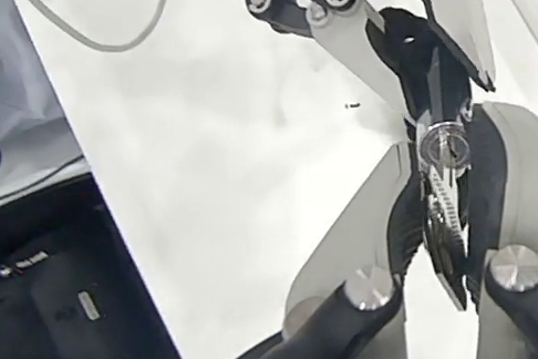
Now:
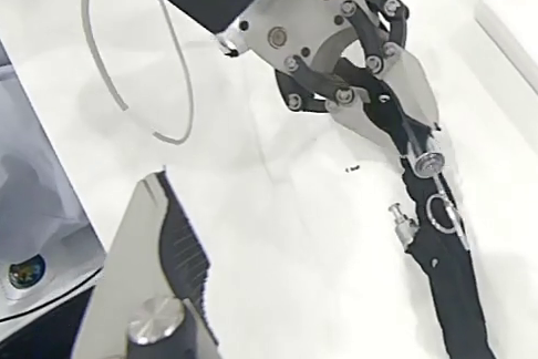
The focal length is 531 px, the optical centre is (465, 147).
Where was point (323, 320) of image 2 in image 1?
[309, 252]
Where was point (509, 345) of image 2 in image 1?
hidden
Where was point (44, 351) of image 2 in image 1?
out of view
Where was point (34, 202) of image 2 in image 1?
out of view
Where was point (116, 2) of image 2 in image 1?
out of view
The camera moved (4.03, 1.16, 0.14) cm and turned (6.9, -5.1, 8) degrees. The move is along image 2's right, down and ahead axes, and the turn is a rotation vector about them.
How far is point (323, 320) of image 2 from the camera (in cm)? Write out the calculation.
In image 1: (309, 252)
Lens distortion: small
Without the rotation = (309, 252) rotated by (-6.9, 5.1, -8) degrees = (375, 335)
Parallax in x = 375 − 323 = 52 px
Pixels from centre = 375 − 465 = -90 px
Depth = (focal length × move right − pixels from centre × move ahead) / parallax = (531 × 4.03 − (-90) × 0.14) / 52 = (2139.93 − (-12.6)) / 52 = 2152.53 / 52 = 41.4 cm
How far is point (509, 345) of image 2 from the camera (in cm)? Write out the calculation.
In image 1: hidden, so can't triangulate
Depth ≈ 40.9 cm
